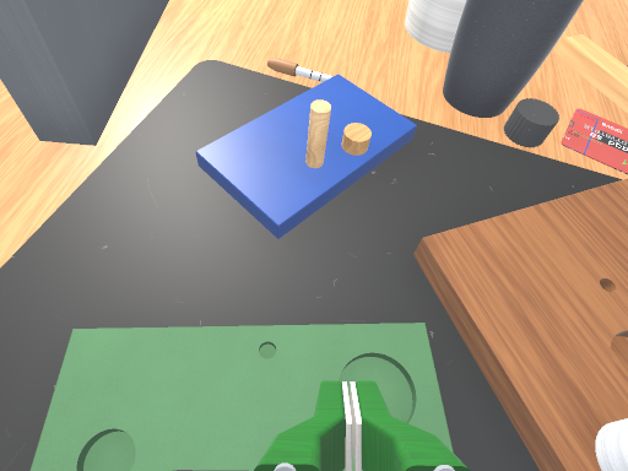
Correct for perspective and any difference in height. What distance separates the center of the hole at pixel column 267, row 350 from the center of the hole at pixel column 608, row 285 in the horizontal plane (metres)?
0.175 m.
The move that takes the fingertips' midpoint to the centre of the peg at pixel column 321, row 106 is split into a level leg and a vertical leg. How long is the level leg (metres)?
0.144 m.
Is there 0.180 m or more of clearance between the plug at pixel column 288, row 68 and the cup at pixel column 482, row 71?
No.
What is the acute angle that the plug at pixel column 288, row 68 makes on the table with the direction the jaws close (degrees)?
19 degrees.
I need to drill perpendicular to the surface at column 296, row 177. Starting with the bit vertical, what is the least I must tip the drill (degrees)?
0 degrees.
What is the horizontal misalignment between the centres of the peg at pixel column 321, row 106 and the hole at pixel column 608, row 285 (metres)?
0.170 m.
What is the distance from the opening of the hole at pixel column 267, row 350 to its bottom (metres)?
0.003 m.
